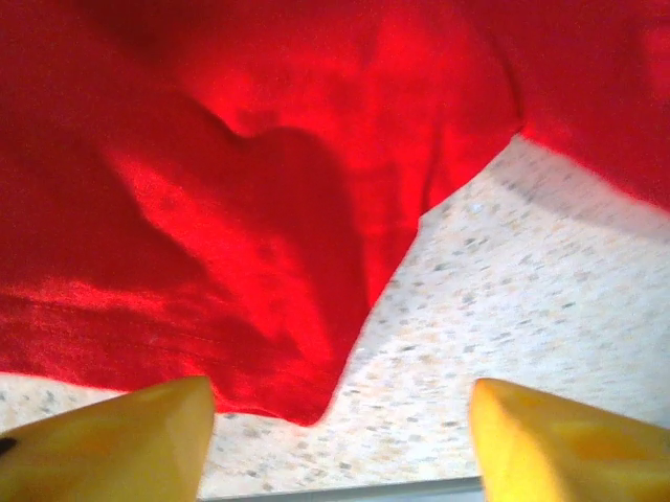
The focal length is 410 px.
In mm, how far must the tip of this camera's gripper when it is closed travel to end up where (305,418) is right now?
67

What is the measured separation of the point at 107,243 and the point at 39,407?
5.2 centimetres

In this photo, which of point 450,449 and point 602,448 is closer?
point 602,448

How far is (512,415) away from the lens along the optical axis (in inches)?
2.85

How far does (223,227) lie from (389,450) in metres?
0.12

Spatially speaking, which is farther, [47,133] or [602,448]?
[47,133]

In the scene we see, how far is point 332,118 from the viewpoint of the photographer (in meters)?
0.13

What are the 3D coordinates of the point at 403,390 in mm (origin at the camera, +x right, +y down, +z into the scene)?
(29, 59, 172)

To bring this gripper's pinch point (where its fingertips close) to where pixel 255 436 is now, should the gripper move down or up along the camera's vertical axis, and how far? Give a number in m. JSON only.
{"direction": "down", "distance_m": 0.034}

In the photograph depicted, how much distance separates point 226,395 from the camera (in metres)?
0.14

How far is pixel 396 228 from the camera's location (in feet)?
0.49

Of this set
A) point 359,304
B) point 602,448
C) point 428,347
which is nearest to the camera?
point 602,448

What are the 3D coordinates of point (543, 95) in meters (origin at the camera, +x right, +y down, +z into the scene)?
(0.084, -0.062, 0.162)

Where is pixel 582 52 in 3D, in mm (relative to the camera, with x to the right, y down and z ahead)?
(103, -82, 168)

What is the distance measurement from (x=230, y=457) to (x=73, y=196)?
4.01 inches

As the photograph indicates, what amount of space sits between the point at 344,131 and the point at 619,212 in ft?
0.52

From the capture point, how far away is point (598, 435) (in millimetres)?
70

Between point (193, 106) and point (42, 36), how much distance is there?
1.45 inches

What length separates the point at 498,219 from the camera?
0.17m

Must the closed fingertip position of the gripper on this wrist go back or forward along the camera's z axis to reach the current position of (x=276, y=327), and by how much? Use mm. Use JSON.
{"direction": "forward", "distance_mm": 47}

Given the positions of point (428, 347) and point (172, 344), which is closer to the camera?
point (172, 344)

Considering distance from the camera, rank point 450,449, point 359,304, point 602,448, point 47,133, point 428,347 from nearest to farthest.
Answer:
point 602,448
point 47,133
point 359,304
point 428,347
point 450,449

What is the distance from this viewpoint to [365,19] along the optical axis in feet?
0.42

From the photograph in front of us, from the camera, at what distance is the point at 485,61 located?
14.8 cm

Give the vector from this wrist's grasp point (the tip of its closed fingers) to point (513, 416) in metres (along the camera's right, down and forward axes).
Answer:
(0.031, -0.004, -0.021)

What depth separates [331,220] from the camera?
0.459ft
